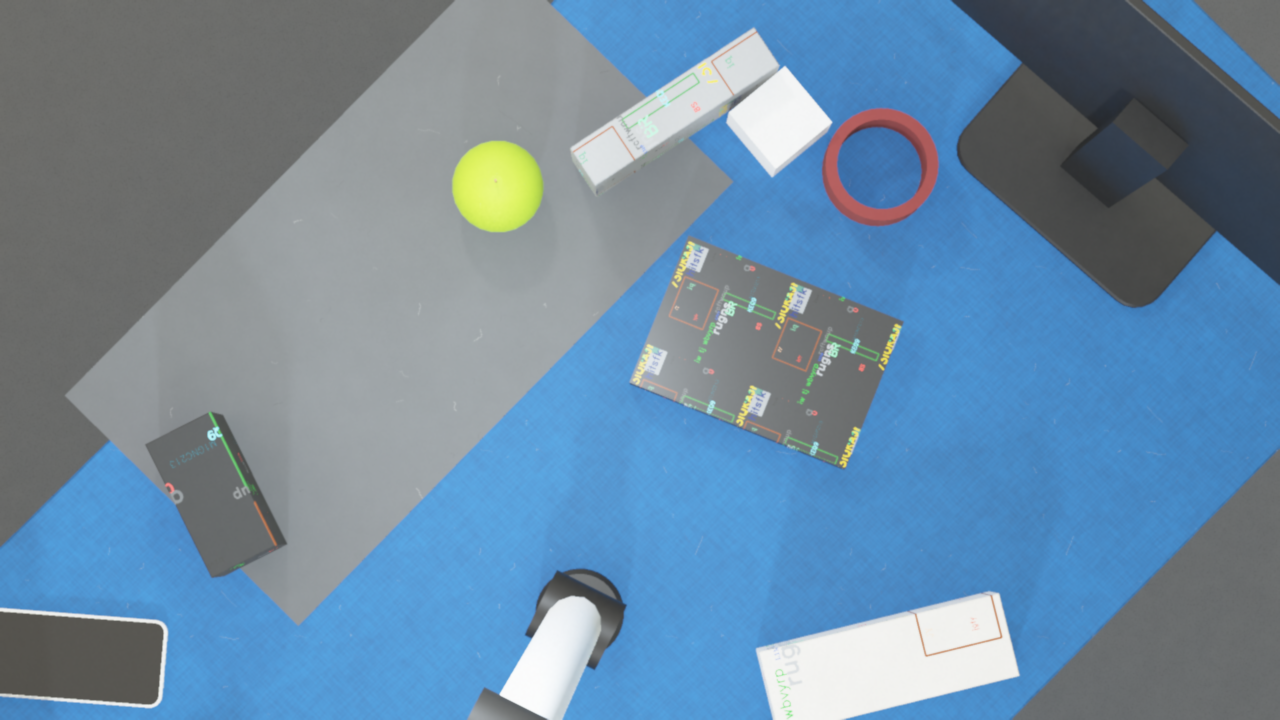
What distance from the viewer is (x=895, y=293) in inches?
96.64

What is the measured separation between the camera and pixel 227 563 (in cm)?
236.4

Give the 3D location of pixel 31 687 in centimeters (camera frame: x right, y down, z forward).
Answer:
(-51.5, 27.7, 242.6)

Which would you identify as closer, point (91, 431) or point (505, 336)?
point (505, 336)

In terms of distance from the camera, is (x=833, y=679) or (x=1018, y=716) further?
(x=1018, y=716)

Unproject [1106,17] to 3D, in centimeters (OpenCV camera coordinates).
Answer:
(33.5, -24.6, 205.6)

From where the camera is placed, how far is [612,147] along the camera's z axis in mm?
2371

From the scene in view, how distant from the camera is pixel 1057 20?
216.4 cm

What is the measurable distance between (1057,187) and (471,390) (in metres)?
0.530

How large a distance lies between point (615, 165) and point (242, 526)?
0.429 meters

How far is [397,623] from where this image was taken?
2.438 meters

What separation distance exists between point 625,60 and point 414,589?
1.601 feet

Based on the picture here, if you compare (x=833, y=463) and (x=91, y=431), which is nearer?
(x=833, y=463)

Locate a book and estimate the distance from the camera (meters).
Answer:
(766, 352), 2.422 meters

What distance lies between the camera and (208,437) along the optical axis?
93.31 inches

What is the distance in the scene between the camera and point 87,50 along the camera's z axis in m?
3.354

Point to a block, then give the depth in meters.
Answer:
(778, 121), 2.401 meters

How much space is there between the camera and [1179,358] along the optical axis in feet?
8.045

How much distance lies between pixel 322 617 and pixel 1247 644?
1.318m
